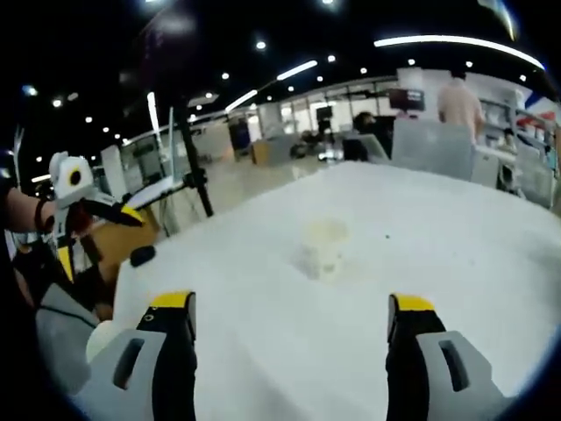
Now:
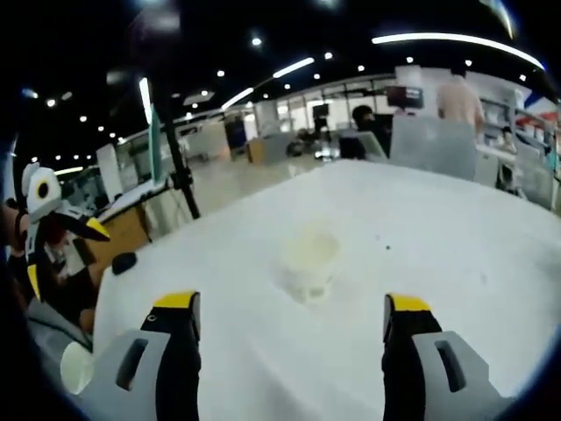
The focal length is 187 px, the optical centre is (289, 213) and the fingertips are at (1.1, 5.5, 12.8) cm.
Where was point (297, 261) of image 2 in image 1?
[307, 253]
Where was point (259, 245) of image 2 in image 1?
[275, 237]
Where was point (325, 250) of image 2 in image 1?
[333, 243]
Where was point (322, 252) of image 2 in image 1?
[330, 245]
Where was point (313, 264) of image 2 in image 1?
[321, 255]
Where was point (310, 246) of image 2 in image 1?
[319, 240]
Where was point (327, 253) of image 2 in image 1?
[335, 245]
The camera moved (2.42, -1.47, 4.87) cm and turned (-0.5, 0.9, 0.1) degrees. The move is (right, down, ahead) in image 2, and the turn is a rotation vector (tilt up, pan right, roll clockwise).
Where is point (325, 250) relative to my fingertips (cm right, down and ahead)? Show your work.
In image 1: (333, 243)
Lens distortion: small
With the camera's turn undone = (333, 243) rotated by (0.5, -0.9, -0.1) degrees = (330, 241)
Shift in y = 241 - 250 = -9 px, too small to triangulate
Depth by eye ≈ 20.8 cm
Right of the camera = (x - centre x) * depth / focal length = (325 - 289) * 20.8 / 187 = 4.0 cm
Down from the camera = (y - centre y) * depth / focal length = (250 - 213) * 20.8 / 187 = 4.1 cm
Offset = (right, down, depth) - fingertips = (4.0, 4.1, 20.8) - (1.1, 5.5, 12.8) = (2.9, -1.4, 8.0) cm
Between the fingers? no
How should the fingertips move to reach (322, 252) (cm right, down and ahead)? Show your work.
In image 1: (330, 245)
Lens distortion: small
With the camera's turn undone = (330, 245) rotated by (0.5, -0.9, -0.1) degrees = (327, 243)
Shift in y = 243 - 252 = -9 px, too small to triangulate
Depth by eye ≈ 20.6 cm
Right of the camera = (x - centre x) * depth / focal length = (322 - 289) * 20.6 / 187 = 3.6 cm
Down from the camera = (y - centre y) * depth / focal length = (252 - 213) * 20.6 / 187 = 4.3 cm
Offset = (right, down, depth) - fingertips = (3.6, 4.3, 20.6) - (1.1, 5.5, 12.8) = (2.5, -1.2, 7.8) cm
Between the fingers? no
